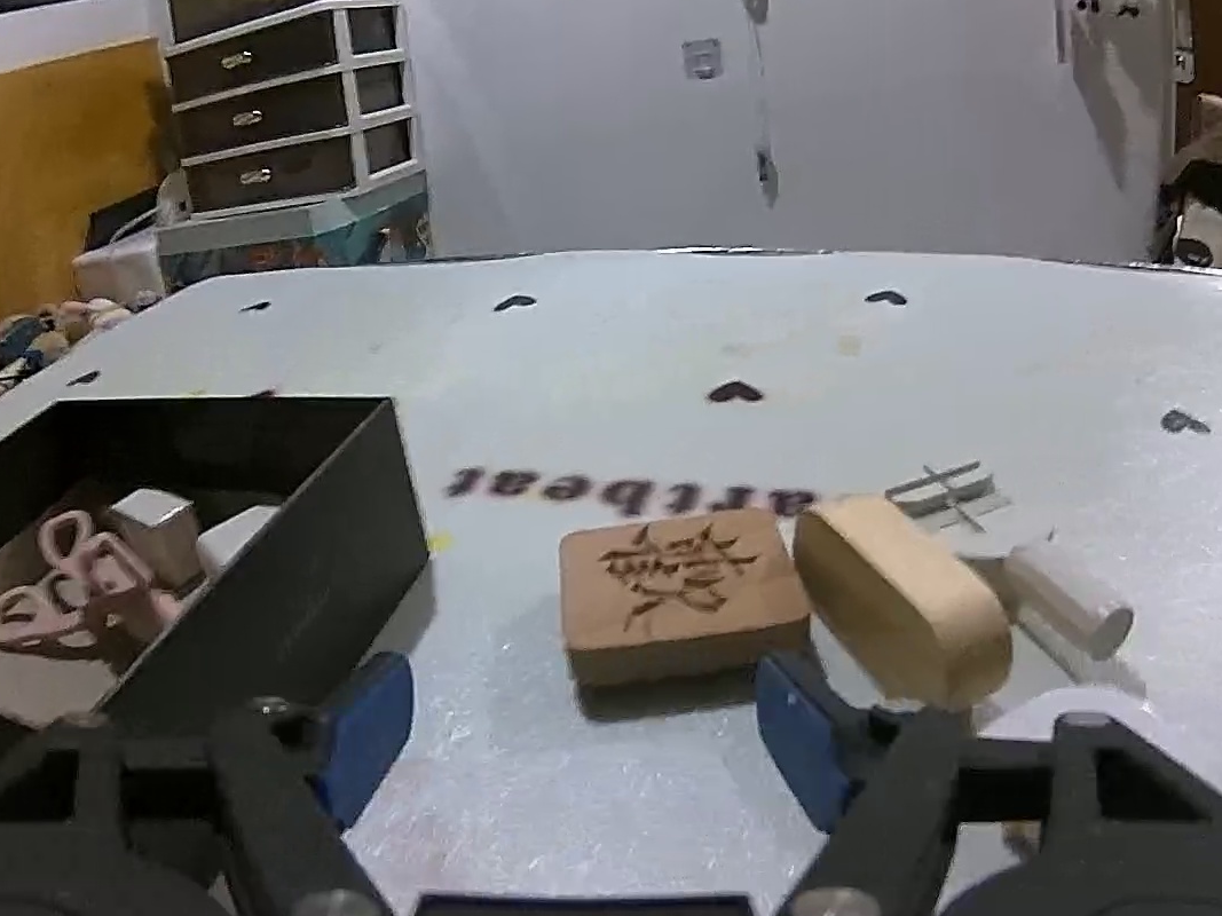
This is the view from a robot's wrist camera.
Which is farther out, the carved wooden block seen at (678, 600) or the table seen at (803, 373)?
The table is further away.
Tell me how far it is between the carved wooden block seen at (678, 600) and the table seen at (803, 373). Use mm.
~216 millimetres
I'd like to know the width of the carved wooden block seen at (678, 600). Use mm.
Something like 74 millimetres.
